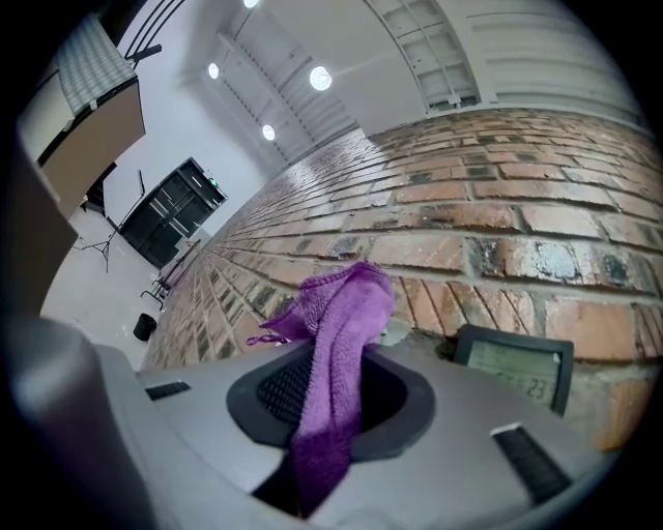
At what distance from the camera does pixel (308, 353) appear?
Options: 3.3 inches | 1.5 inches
3.3 inches
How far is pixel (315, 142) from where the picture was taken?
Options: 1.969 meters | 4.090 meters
4.090 meters
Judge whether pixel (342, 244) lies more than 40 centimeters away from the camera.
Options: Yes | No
No
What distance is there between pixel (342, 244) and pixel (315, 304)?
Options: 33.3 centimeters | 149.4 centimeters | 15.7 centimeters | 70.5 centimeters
15.7 centimeters
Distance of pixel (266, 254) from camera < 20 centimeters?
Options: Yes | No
No
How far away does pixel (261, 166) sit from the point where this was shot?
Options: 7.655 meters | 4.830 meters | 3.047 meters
4.830 meters
